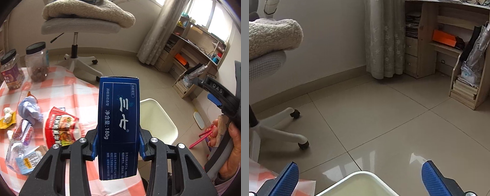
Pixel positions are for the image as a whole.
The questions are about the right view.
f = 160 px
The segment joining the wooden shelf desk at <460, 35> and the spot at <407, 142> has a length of 107cm.
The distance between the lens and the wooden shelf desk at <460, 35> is 117cm.
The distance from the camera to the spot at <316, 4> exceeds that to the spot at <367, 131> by 19cm.
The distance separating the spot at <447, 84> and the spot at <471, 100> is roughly 38cm.
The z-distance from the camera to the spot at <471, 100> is 98cm.
